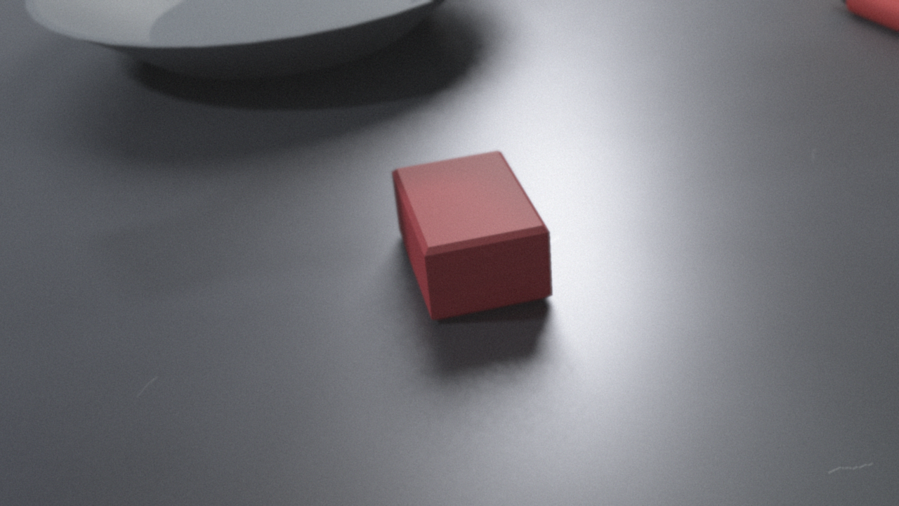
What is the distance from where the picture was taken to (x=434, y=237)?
0.710ft

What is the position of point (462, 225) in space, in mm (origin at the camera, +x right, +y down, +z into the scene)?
(3, -6, 219)

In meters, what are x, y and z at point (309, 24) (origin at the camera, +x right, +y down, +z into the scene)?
(-0.049, -0.081, 0.374)

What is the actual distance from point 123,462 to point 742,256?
0.445 feet

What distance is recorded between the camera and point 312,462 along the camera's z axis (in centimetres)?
19.0

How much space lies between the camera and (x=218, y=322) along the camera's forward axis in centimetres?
22.9

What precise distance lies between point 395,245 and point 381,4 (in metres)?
0.162

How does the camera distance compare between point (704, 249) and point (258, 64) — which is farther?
point (258, 64)

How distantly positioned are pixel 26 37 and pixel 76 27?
6.4 centimetres

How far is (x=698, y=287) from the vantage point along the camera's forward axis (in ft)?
0.737

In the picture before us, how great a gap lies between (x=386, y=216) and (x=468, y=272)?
5.0cm

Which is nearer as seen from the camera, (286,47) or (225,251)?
(225,251)

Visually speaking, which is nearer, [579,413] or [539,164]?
[579,413]

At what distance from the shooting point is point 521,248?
0.217 metres

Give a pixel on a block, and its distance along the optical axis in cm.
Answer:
(472, 235), 21.6 cm

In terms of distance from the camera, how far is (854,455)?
0.588 feet

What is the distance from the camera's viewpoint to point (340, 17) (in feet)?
1.235

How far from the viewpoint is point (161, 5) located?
40.1 centimetres
